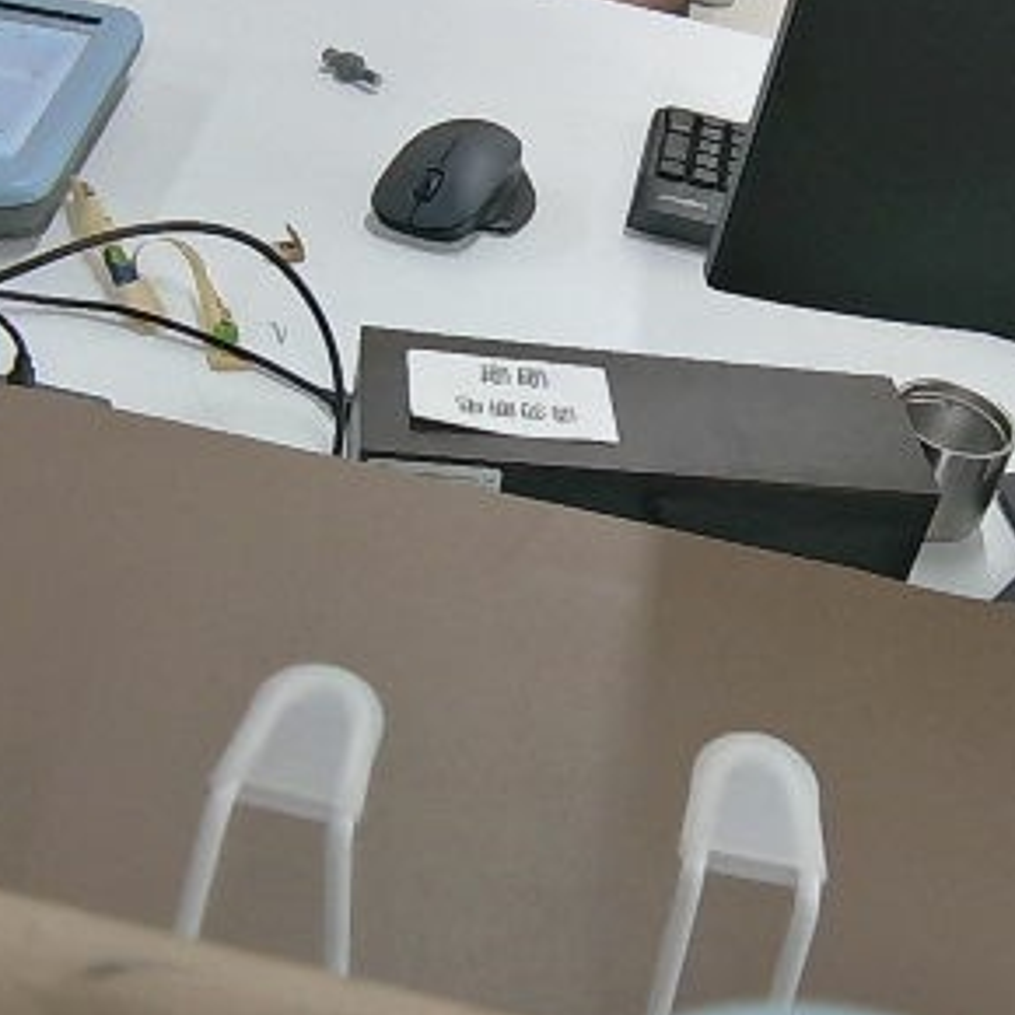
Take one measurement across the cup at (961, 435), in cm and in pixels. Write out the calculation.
True size: about 6.5 cm
Endpoints: (951, 384), (979, 525)
Size in pixels = sqrt((979 - 951)^2 + (525 - 384)^2) = 144 px
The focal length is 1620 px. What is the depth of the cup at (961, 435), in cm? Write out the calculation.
Distance = focal length * true size / size in pixels = 1620 * 6.5 / 144 = 73.1 cm
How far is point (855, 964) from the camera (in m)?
0.406
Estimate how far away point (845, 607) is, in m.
0.512
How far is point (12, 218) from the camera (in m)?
0.743
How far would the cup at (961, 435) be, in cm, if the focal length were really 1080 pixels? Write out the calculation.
Distance = focal length * true size / size in pixels = 1080 * 6.5 / 144 = 48.8 cm
